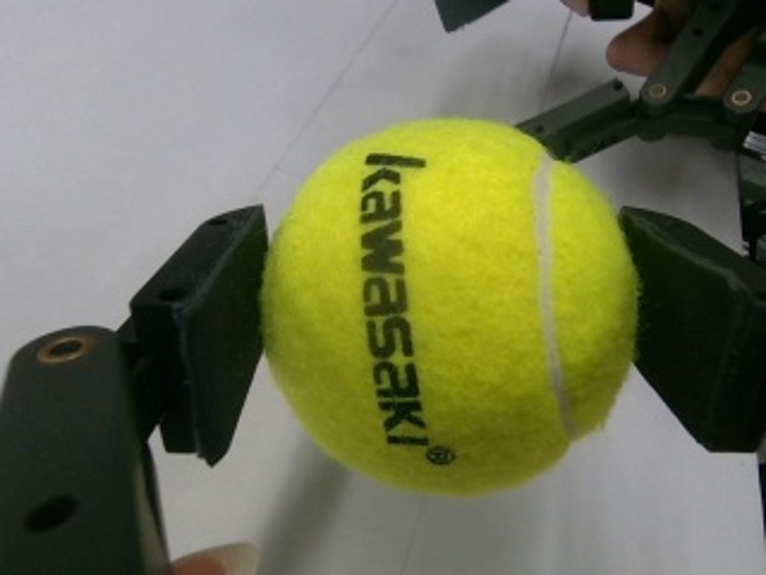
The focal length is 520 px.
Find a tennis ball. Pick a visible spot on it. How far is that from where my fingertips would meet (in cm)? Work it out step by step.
Where the fingertips would meet: at (429, 265), depth ≈ 10.8 cm
Tennis ball: at (451, 279), depth ≈ 6.2 cm
Forward = object depth − fingertip depth = 6.2 − 10.8 = -4.6 cm
Right of the fingertips ≈ 0.1 cm
Down from the fingertips ≈ 0.4 cm
Total distance = √(forward² + right² + down²) = √((-4.6)² + 0.1² + 0.4²) = 4.6 cm
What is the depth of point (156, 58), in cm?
21.8
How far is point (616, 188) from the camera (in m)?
0.241
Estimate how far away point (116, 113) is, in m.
0.197
